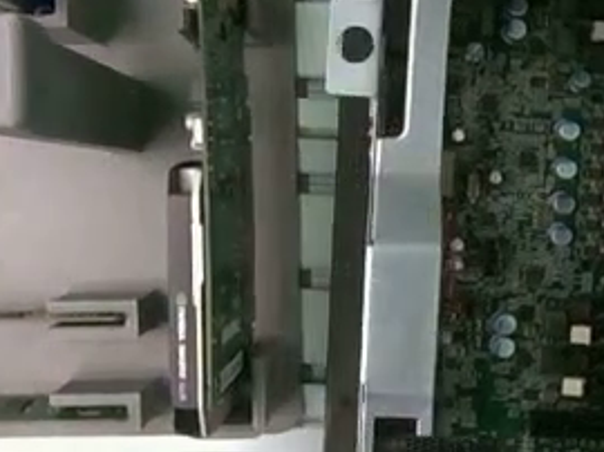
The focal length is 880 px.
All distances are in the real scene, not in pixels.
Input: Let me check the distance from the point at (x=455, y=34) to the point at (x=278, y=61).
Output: approximately 73 mm
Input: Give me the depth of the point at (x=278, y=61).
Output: approximately 362 mm
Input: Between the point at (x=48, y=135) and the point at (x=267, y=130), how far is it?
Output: approximately 120 mm
